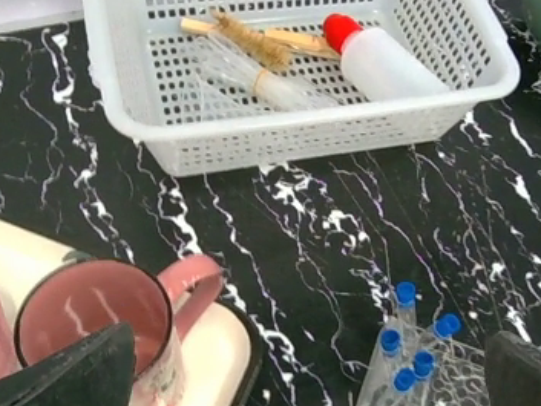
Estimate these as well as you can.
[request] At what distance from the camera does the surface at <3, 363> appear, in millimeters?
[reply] 432 mm
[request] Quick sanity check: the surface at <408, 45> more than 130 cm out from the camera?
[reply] no
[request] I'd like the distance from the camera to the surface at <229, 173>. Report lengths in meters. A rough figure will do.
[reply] 0.56 m
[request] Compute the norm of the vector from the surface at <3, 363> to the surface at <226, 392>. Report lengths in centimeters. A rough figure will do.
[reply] 16 cm
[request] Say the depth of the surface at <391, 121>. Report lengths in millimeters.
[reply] 515 mm
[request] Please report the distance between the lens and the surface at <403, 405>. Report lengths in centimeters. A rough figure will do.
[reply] 43 cm
